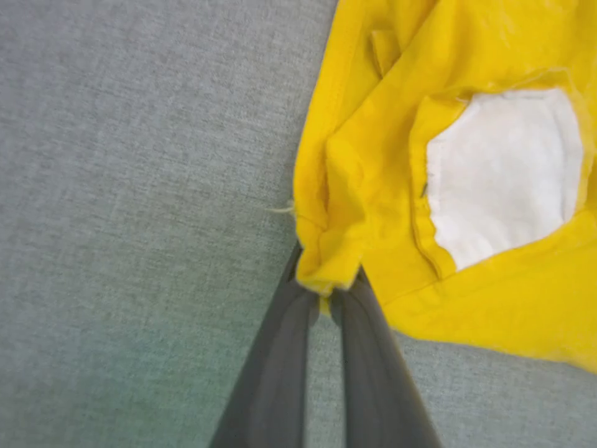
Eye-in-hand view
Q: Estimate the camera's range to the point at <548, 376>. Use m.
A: approximately 0.130 meters
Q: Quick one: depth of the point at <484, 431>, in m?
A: approximately 0.123 meters
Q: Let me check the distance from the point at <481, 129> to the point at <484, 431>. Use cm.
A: approximately 12.4 centimeters
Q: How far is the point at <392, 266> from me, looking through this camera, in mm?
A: approximately 115 millimeters
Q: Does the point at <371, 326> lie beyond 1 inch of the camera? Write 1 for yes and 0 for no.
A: 1
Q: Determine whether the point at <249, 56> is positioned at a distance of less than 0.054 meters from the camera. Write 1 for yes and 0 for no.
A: 0
